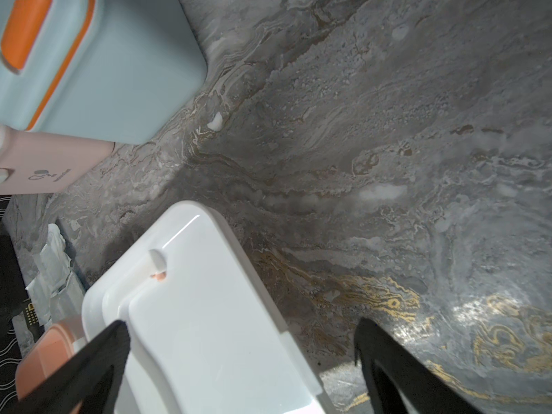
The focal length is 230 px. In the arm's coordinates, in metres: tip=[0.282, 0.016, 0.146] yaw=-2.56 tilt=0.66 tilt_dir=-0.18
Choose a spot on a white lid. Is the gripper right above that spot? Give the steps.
White lid: at (201, 344)
Where the gripper would land: (319, 258)
Gap right in the image: about -0.075 m
Gap up in the image: about -0.059 m
Image right, in the arm's axes = (cos(yaw), sin(yaw)) = (cos(-2.56), sin(-2.56)) = (-0.836, -0.549)
Image up, in the arm's axes = (-sin(yaw), cos(yaw)) = (0.549, -0.836)
Move = gap right * image right + gap up * image up = -0.075 * (-0.836, -0.549) + (-0.059) * (0.549, -0.836) = (0.030, 0.090) m
Target = tip + move = (0.282, 0.016) + (0.030, 0.090) = (0.312, 0.106) m
Length of the move = sqrt(0.030^2 + 0.090^2) = 0.095 m
Lined up (within 0.02 m)? 0.095 >= 0.02, so no
